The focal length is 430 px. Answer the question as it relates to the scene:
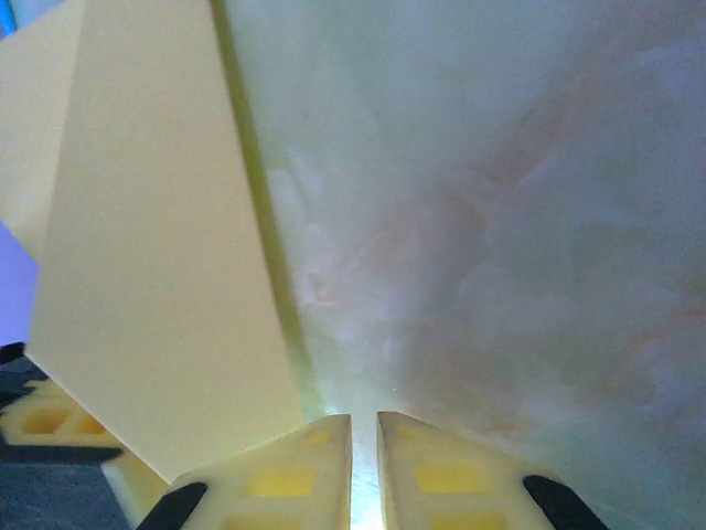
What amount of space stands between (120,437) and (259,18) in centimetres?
10.5

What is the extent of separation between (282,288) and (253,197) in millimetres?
28

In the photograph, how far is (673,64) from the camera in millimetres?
46

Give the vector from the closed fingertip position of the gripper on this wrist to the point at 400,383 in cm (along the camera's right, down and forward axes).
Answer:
(0.9, -0.9, 0.6)

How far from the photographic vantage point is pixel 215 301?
0.12 m

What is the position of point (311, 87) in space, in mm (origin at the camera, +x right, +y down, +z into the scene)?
(-9, -37, 90)

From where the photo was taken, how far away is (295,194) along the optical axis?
0.351 ft

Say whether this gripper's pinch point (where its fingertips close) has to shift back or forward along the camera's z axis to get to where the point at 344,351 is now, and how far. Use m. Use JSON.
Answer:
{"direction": "forward", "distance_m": 0.019}

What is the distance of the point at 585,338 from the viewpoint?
0.06m

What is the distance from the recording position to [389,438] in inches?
3.03

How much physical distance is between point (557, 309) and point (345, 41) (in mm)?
60

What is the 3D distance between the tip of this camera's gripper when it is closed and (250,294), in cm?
5.1

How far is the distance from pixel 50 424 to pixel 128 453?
2.6cm

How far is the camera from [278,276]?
127 mm

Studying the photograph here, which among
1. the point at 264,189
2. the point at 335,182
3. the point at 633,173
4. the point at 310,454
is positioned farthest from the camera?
the point at 264,189

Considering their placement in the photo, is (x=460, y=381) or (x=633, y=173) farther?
(x=460, y=381)

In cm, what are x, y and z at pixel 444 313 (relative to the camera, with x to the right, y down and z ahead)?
(1.7, 0.9, 8.2)

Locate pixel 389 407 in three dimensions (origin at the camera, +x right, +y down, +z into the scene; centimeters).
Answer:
(0.8, 3.5, 10.5)

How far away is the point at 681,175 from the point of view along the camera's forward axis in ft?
0.16

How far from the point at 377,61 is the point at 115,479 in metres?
0.10

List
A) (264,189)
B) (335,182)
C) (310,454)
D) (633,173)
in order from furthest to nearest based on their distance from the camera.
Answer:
(264,189)
(335,182)
(310,454)
(633,173)

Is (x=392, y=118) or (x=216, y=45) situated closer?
(x=392, y=118)

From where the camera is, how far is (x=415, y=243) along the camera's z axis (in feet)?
0.27

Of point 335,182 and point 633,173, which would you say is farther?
point 335,182

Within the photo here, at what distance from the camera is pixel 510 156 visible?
63 millimetres

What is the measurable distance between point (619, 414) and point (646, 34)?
0.164 feet

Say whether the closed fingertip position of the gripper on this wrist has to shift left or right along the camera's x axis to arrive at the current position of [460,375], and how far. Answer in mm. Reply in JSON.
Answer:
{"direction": "right", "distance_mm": 19}
